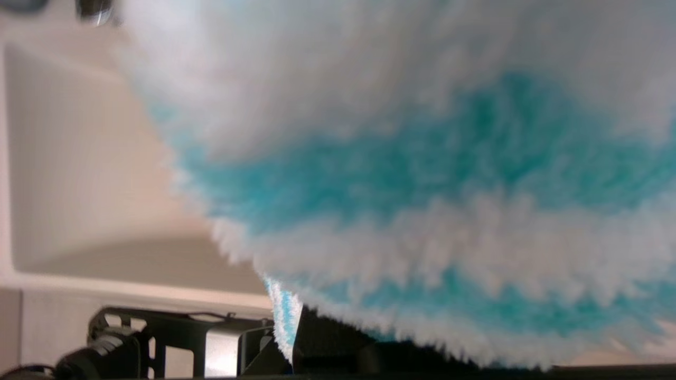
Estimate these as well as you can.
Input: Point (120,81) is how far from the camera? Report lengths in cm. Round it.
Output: around 53 centimeters
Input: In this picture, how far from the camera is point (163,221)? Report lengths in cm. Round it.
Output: around 53 centimeters
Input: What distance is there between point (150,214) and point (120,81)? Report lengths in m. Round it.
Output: around 0.22 meters
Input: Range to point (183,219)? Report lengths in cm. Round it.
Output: around 53 centimeters
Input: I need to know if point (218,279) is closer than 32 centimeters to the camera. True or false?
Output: false
